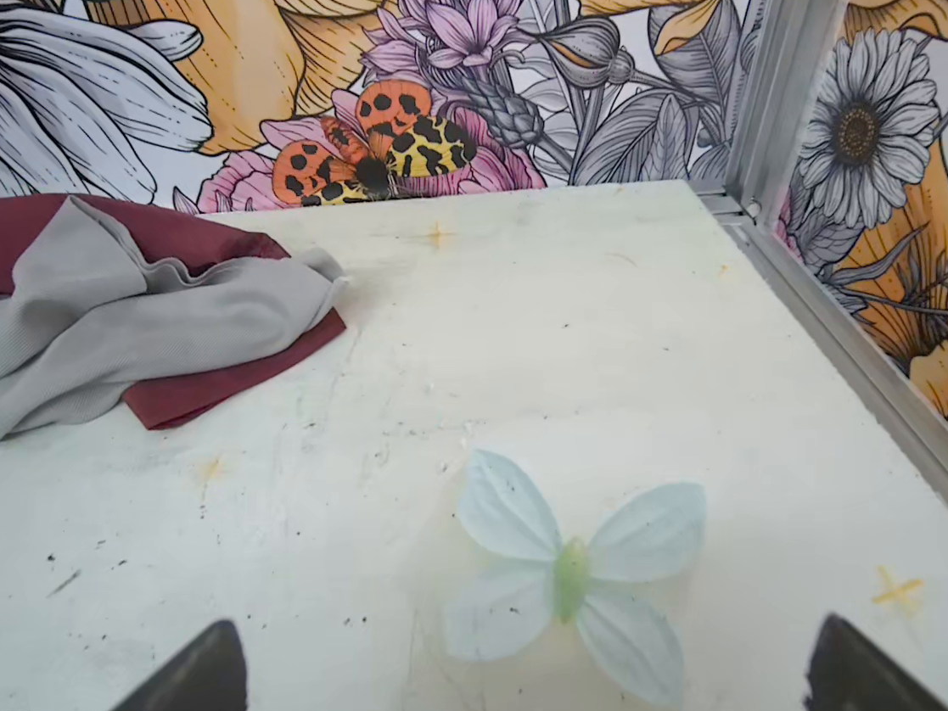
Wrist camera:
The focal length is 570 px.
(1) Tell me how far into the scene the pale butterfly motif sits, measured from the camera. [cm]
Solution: about 22 centimeters
